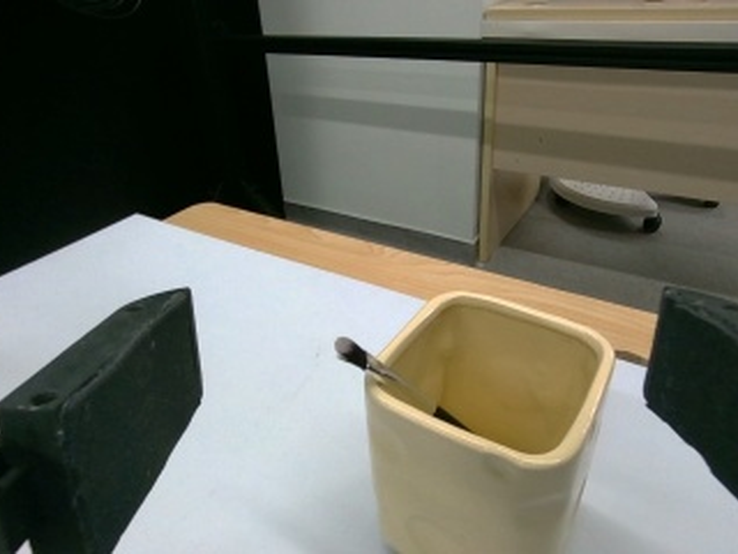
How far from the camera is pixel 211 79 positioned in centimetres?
142.5

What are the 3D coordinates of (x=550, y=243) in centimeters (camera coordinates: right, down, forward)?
(61.2, -11.3, 167.9)

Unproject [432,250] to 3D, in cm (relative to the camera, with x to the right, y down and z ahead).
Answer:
(21.4, -8.9, 168.2)

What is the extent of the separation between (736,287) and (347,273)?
1.399 metres

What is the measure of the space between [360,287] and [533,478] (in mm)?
297

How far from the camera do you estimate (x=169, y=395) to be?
81 millimetres

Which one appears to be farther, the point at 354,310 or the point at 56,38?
the point at 56,38

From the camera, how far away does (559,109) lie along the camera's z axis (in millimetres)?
1269

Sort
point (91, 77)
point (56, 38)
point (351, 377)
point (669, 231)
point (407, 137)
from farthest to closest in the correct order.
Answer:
point (669, 231) → point (407, 137) → point (91, 77) → point (56, 38) → point (351, 377)

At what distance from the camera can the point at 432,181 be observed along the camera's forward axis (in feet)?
5.105

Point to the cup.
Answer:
(487, 428)

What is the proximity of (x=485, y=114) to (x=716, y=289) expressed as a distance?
82.5cm

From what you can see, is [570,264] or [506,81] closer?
[506,81]

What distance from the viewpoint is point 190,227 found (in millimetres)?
614

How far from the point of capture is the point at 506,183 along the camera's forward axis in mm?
1605

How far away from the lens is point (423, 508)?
195 mm

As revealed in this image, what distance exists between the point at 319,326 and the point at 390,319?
0.057 m

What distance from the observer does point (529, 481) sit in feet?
0.509

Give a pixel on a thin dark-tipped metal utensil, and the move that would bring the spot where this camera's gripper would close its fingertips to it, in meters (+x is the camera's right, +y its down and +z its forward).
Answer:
(383, 372), offset (-0.005, 0.030, 0.078)
